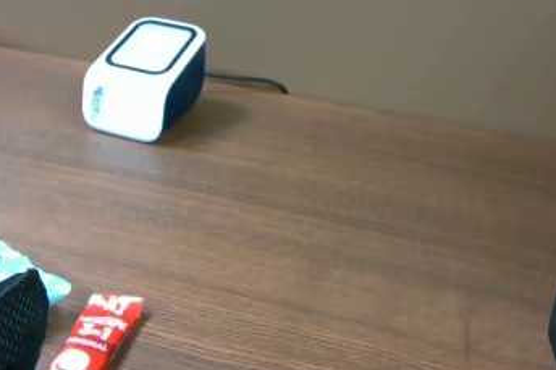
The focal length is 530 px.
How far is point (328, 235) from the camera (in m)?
0.41
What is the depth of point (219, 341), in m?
0.31
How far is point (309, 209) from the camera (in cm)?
43.8
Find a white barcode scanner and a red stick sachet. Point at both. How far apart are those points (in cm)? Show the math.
White barcode scanner: pixel (144, 78), depth ≈ 49.5 cm
Red stick sachet: pixel (112, 314), depth ≈ 30.5 cm
Offset across the image ≈ 15.3 cm
Depth offset = 49.5 - 30.5 = 19.0 cm
Distance = sqrt(offset across the image^2 + depth offset^2) = sqrt(15.3^2 + 19.0^2) = 24.4 cm
